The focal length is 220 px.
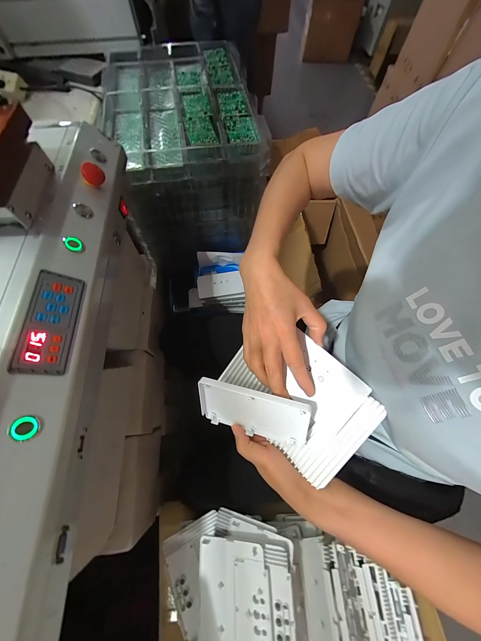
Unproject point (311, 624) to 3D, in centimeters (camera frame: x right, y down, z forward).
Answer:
(12.9, 55.4, 39.9)

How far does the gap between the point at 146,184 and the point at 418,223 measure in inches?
20.19

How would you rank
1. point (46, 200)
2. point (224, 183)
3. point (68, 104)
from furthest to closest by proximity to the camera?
point (68, 104)
point (224, 183)
point (46, 200)

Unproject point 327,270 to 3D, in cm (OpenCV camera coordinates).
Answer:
(44.0, -25.2, 115.9)

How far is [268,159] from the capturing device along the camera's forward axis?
507 millimetres

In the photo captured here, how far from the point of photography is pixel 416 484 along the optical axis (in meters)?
0.320

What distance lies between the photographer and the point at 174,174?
1.610 ft

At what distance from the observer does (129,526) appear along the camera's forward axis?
42.0cm

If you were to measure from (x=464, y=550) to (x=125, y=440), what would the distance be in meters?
0.540

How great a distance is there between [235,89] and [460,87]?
21.32 inches

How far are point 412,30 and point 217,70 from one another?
146.9 cm

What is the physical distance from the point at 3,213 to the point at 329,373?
1.353 feet

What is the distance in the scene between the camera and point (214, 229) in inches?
25.64

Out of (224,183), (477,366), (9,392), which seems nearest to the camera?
(477,366)

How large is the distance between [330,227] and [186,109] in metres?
0.807

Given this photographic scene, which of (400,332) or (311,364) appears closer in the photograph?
(400,332)

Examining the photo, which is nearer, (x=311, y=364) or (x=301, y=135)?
(x=311, y=364)

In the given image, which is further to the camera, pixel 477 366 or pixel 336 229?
pixel 336 229

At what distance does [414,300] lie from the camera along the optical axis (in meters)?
0.206

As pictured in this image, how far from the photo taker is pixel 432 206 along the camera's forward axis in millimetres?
216

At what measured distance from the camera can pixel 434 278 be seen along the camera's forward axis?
0.640 ft

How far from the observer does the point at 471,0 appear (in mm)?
1006

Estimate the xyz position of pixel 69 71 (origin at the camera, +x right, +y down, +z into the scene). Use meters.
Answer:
(-0.477, -0.692, 0.626)
